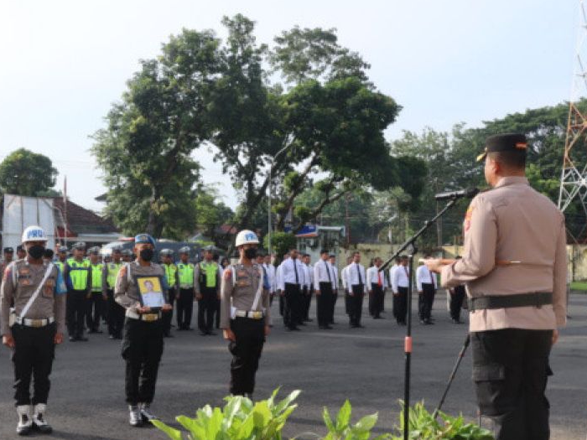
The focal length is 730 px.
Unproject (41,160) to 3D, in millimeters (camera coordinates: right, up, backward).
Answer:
(-17707, 4236, -49797)

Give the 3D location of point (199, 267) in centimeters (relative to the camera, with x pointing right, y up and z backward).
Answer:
(-223, -114, -1716)

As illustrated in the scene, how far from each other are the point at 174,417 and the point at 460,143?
57284 millimetres

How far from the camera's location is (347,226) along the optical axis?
42810mm

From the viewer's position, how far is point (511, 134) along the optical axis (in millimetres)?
4375

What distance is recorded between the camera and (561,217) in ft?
13.6

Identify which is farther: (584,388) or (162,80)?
(162,80)

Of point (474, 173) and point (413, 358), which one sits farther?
point (474, 173)

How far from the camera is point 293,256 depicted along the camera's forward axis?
1900 cm

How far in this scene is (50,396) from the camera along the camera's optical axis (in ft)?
27.9

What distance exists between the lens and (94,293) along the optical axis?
54.2ft

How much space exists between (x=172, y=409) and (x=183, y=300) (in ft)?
31.7

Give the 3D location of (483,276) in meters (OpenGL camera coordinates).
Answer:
(1.01, -0.31, -4.03)

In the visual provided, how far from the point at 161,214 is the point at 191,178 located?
316cm

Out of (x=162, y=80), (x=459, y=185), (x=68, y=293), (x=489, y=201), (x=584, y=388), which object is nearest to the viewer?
(x=489, y=201)

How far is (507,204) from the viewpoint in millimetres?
3998

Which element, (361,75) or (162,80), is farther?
(361,75)

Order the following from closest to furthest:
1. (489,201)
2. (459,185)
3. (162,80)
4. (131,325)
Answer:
(489,201) < (131,325) < (162,80) < (459,185)

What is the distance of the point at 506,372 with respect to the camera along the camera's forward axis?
3.86 m

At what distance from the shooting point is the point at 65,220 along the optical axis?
2530 cm

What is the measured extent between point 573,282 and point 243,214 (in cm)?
2132

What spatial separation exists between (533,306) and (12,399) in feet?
21.7

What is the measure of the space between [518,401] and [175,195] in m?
31.6
